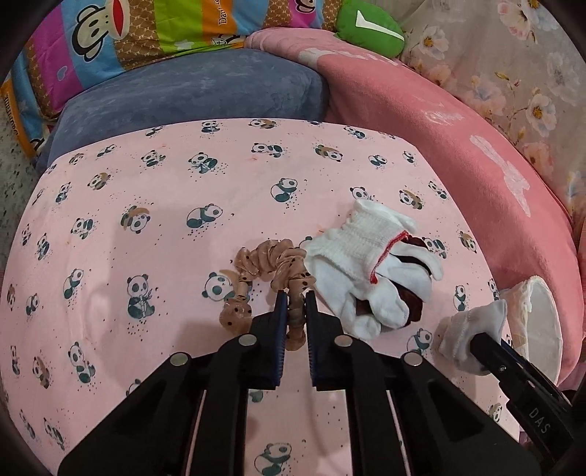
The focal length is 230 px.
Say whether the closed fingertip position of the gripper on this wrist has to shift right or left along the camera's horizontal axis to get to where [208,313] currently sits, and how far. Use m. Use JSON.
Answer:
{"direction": "left", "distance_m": 0.061}

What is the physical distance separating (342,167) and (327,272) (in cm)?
14.2

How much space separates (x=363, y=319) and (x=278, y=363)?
9.2 centimetres

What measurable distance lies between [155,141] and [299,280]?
0.252 metres

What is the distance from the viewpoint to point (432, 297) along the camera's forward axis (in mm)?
181

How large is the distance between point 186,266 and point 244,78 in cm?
46.0

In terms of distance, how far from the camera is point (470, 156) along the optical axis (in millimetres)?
310

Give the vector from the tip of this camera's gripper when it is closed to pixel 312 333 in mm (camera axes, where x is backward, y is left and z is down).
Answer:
(49, -6, 1)

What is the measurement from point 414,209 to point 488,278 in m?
0.138

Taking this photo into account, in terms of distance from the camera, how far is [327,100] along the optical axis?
54.1cm

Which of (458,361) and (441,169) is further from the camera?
(441,169)

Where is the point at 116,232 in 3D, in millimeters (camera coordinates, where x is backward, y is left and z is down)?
(-155, 165, -7)

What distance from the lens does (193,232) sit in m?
0.170

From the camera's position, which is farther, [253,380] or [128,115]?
[128,115]

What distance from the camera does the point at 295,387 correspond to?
12.6cm

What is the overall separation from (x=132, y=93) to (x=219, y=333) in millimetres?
499

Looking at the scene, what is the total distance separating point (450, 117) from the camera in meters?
0.394

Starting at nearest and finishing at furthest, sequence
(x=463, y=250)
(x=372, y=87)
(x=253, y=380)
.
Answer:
(x=253, y=380) < (x=463, y=250) < (x=372, y=87)

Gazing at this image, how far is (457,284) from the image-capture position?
7.65 inches

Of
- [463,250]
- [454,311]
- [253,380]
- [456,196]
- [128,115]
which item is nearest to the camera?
[253,380]

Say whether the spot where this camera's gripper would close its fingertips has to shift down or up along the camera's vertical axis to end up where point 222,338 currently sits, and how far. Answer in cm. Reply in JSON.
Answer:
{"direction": "down", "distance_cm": 3.1}

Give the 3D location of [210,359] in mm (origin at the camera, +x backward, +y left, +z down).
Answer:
(-72, 33, 45)

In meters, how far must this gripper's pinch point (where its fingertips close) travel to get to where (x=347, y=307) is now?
0.042

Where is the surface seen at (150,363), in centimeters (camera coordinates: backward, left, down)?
(-11.2, 10.1, 8.4)

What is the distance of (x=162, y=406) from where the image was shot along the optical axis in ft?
0.136

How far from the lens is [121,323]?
0.393 feet

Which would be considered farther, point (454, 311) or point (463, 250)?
point (463, 250)
